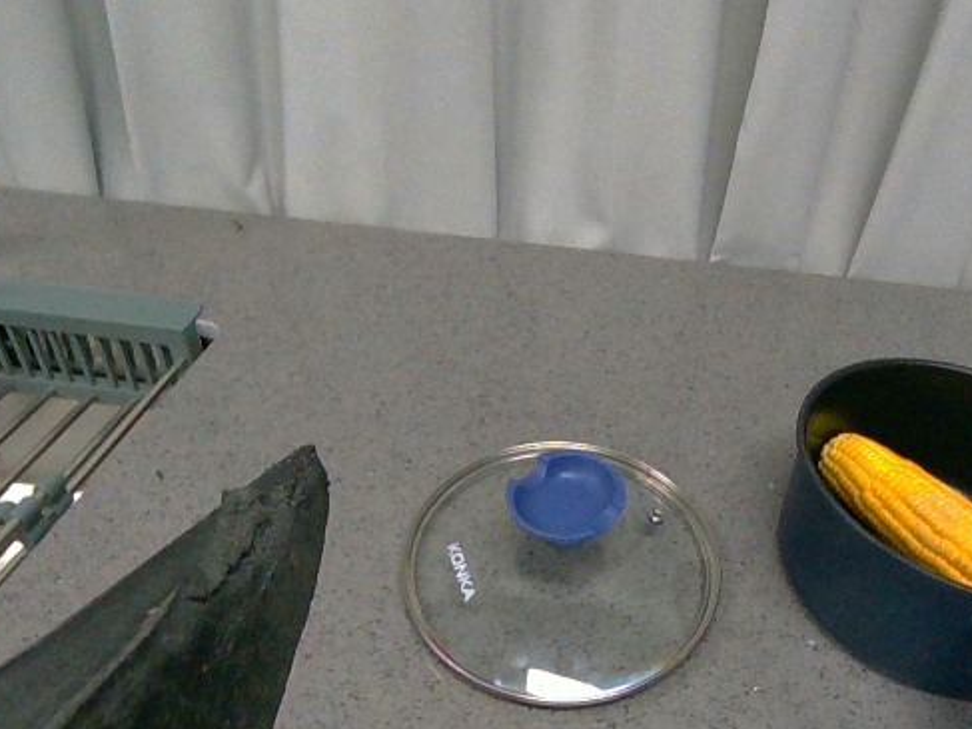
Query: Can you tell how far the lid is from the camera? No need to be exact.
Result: Seen from the camera, the lid lies at a depth of 17 in.
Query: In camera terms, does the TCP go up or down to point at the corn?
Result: Seen from the hand camera, aiming at the corn calls for a shift down.
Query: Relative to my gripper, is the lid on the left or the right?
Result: To center on the lid, the arm must translate left.
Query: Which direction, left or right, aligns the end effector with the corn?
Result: To line up with the corn, the gripper must shift right.
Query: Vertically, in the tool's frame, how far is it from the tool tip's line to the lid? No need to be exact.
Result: Relative to where the jaws point in the wrist view, the lid is 10 in down.
